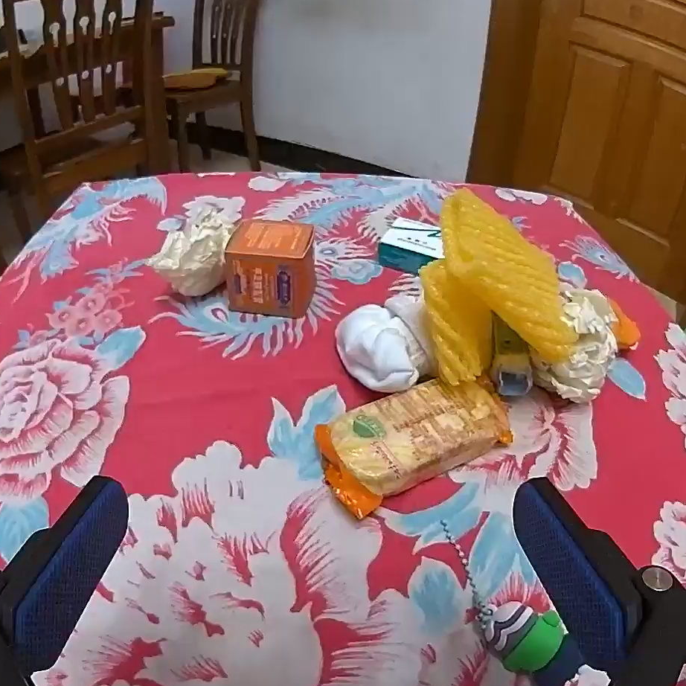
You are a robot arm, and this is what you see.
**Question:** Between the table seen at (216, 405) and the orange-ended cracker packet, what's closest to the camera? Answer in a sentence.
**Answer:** Looking at the table and the orange-ended cracker packet, the camera sits closer to the orange-ended cracker packet.

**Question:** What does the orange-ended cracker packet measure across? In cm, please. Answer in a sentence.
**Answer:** The real-world width of the orange-ended cracker packet is close to 4.2 cm.

